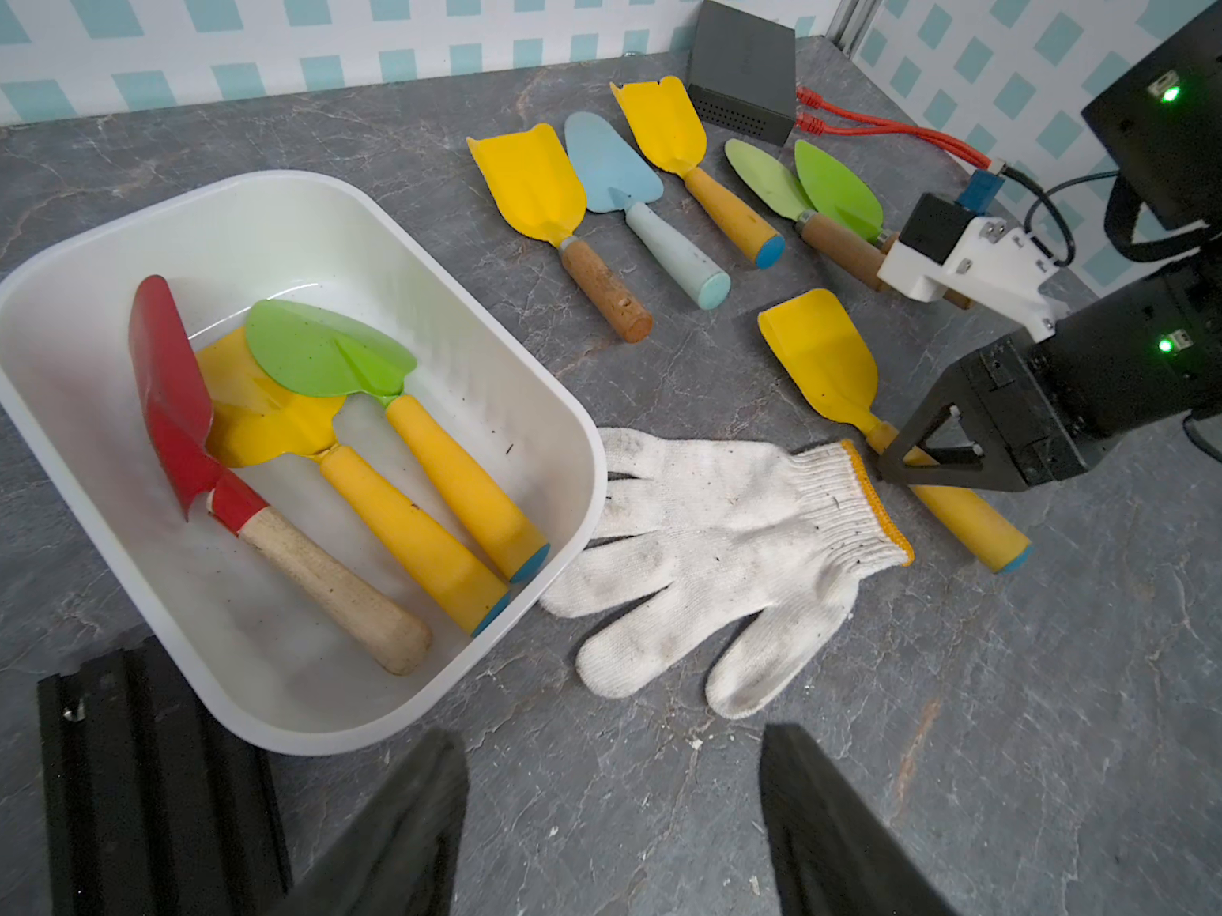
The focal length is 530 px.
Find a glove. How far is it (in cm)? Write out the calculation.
Location: (710, 533)
Edge pixels: (717, 714), (736, 441)
Size in pixels = √((736 - 717)² + (714 - 441)²) = 274 px
Physical size ≈ 14.0 cm
Distance from the camera = focal length × physical size / size in pixels = 530 × 14.0 / 274 = 27.1 cm
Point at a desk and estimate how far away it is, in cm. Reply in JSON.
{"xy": [1073, 657], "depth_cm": 30.3}
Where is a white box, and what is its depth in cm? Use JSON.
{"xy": [333, 221], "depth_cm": 28.8}
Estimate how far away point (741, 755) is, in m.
0.246
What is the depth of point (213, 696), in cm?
16.1
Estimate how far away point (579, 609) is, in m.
0.254
